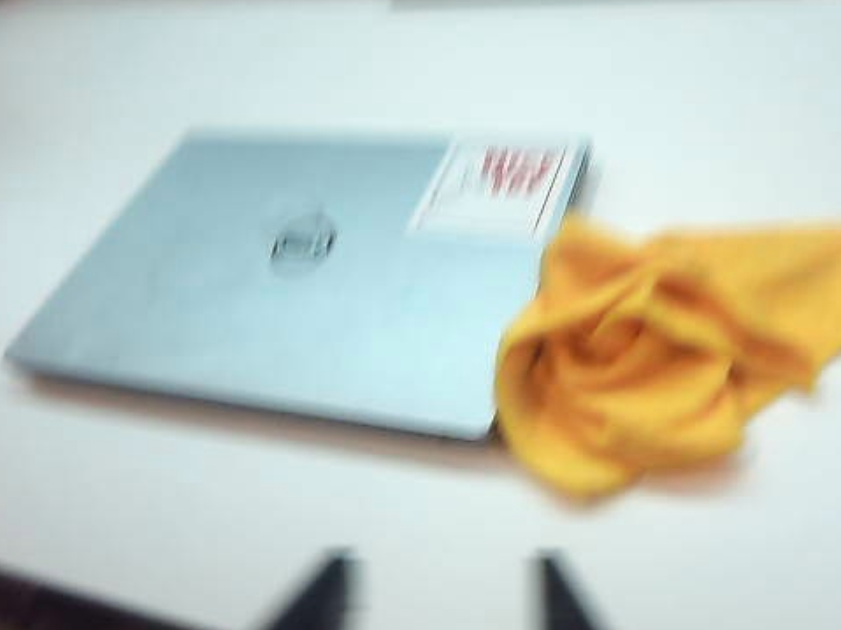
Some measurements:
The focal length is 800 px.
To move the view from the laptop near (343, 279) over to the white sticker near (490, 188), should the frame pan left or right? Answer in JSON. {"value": "right"}
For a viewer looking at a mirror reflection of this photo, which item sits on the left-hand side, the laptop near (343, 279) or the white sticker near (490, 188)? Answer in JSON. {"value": "the white sticker"}
